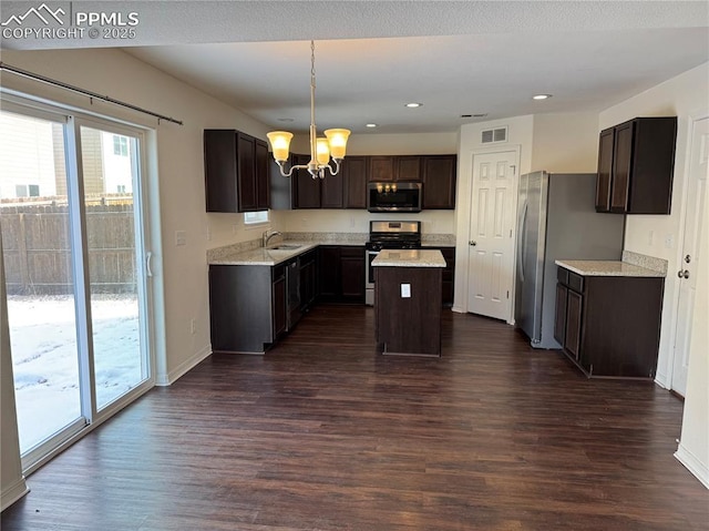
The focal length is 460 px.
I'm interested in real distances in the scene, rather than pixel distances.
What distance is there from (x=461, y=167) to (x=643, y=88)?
242cm

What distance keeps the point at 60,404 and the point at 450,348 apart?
11.0ft

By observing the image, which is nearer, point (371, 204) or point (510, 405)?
point (510, 405)

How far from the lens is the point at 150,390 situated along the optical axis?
3.63 m

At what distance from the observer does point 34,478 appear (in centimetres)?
246

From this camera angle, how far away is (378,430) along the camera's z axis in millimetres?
2973

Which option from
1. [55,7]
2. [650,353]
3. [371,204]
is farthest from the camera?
[371,204]

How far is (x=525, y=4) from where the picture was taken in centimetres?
160

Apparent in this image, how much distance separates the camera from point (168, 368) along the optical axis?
381 centimetres

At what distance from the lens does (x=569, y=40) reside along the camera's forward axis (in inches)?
112

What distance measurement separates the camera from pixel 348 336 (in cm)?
514

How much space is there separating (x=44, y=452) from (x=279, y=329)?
7.84 ft

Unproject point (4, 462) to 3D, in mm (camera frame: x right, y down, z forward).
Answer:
(-1696, 957, 2217)

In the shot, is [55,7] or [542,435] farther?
[542,435]

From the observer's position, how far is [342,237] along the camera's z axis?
7.21 metres

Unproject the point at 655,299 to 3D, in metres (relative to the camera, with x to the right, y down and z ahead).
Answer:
(2.49, 0.28, 3.78)

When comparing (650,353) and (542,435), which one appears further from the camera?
(650,353)

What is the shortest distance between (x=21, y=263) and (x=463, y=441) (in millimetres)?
2745

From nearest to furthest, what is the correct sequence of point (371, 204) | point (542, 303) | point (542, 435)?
point (542, 435), point (542, 303), point (371, 204)

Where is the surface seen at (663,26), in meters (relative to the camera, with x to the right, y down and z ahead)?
(1.18, -0.92, 1.75)

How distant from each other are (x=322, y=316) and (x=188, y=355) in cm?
219

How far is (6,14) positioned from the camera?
178cm

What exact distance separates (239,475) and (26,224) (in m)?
1.80
